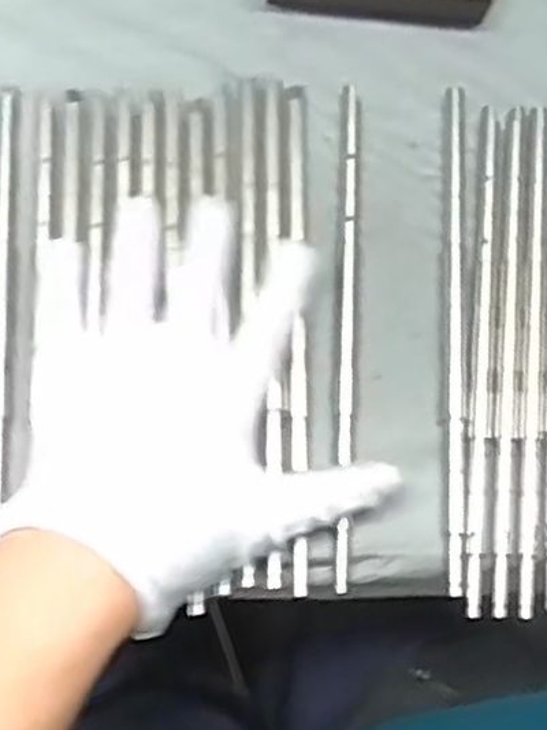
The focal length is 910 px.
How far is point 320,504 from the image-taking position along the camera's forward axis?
0.329m

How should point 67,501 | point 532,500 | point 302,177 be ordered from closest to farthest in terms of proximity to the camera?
point 67,501, point 532,500, point 302,177

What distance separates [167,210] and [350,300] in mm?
84

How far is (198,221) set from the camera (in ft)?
1.237

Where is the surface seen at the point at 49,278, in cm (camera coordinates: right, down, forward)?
(-8.9, -3.4, 36.7)

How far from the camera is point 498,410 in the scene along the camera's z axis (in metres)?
0.357

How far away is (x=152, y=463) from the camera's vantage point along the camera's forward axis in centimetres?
32.9

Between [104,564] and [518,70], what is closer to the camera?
[104,564]

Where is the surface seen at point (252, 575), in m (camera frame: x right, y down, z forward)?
(-0.008, 0.080, 0.338)

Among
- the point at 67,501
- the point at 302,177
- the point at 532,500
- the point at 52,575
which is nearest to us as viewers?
the point at 52,575

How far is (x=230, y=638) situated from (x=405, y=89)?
0.313m

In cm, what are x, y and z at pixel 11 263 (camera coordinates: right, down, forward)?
(-10.6, -4.0, 37.3)

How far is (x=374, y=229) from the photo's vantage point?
38.7 cm

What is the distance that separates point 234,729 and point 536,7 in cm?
40.5

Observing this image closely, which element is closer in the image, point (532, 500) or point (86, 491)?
point (86, 491)

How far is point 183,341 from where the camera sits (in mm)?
355

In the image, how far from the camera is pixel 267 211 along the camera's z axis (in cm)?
38.2

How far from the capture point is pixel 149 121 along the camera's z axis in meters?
0.392

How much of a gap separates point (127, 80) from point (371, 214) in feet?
0.388

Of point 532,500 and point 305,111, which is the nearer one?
point 532,500

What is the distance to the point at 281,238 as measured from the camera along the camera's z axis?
378mm

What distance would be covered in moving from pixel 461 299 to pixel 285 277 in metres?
0.072

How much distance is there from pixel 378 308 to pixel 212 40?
14.0 cm
